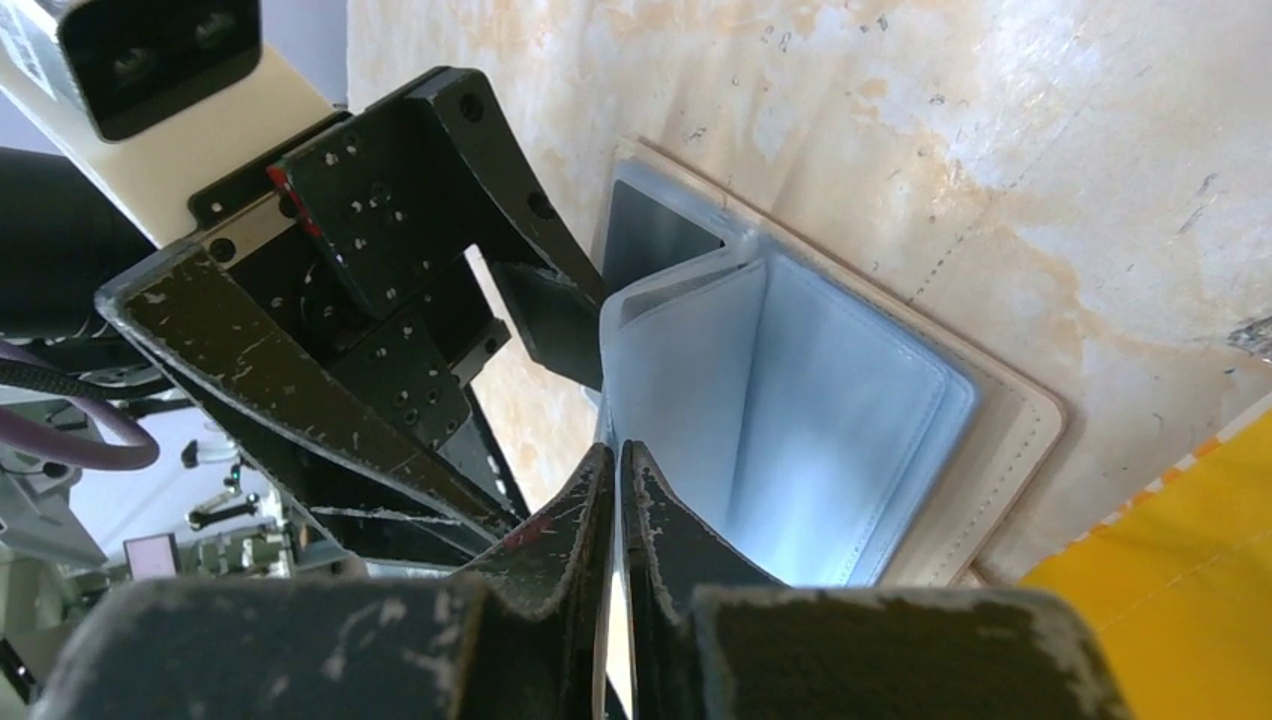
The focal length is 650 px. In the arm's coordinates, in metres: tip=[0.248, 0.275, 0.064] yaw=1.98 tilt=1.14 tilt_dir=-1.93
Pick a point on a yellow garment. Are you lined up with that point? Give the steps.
Yellow garment: at (1163, 578)
Where the gripper would land if lowered vertically: (769, 424)
Offset right in the picture ≈ 0.089 m
Offset up in the picture ≈ -0.003 m
Picture right, in the arm's axes = (cos(yaw), sin(yaw)) = (cos(1.98), sin(1.98)) = (-0.398, 0.917)
Picture up, in the arm's axes = (-sin(yaw), cos(yaw)) = (-0.917, -0.398)
Move = offset right * picture right + offset up * picture up = 0.089 * (-0.398, 0.917) + (-0.003) * (-0.917, -0.398) = (-0.033, 0.083) m
Target = tip + move = (0.248, 0.275) + (-0.033, 0.083) = (0.215, 0.358) m
Length of the move = sqrt((-0.033)^2 + 0.083^2) = 0.089 m
Lined up (within 0.02 m)? 0.089 >= 0.02, so no
